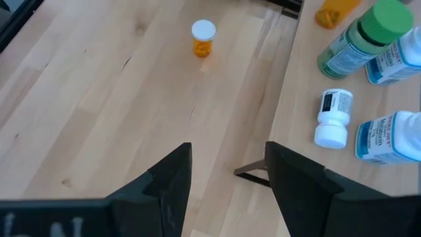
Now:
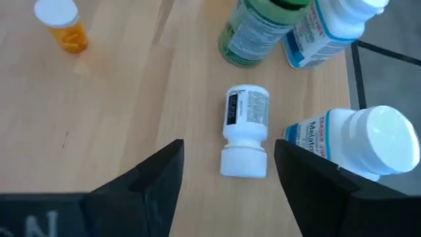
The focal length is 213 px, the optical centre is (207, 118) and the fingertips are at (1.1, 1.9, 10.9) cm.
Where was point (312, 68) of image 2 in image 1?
[387, 85]
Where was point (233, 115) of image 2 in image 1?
[327, 106]
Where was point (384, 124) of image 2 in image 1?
out of view
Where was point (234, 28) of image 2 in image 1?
[334, 53]
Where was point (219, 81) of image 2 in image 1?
[315, 86]
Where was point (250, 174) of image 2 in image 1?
[335, 143]
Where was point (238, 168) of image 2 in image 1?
[327, 138]
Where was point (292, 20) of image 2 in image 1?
[378, 51]
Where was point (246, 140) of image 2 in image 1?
[335, 121]
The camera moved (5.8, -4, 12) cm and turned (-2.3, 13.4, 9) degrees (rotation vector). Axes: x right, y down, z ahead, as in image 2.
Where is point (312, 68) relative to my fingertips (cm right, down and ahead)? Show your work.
Same point in image 1: (387, 85)
Lens distortion: small
With the camera's turn undone = (387, 85) rotated by (2.3, -13.4, -9) degrees = (309, 61)
Shift in y = 61 - 68 = -7 px, too small to triangulate
Depth by eye ~ 22.2 cm
Right of the camera = (x - centre x) * depth / focal length = (312 - 207) * 22.2 / 213 = 10.9 cm
Down from the camera = (y - centre y) * depth / focal length = (68 - 118) * 22.2 / 213 = -5.2 cm
Offset = (right, down, depth) - fingertips = (10.9, -5.2, 22.2) - (1.1, 1.9, 10.9) = (9.8, -7.1, 11.3) cm
Between the fingers? no
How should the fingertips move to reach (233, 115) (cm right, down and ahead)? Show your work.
Same point in image 1: (327, 106)
Lens distortion: small, but there's too little parallax to triangulate reliably
Depth by eye ~ 15.6 cm
Right of the camera = (x - centre x) * depth / focal length = (233 - 207) * 15.6 / 213 = 1.9 cm
Down from the camera = (y - centre y) * depth / focal length = (115 - 118) * 15.6 / 213 = -0.2 cm
Offset = (right, down, depth) - fingertips = (1.9, -0.2, 15.6) - (1.1, 1.9, 10.9) = (0.8, -2.1, 4.7) cm
Between the fingers? no
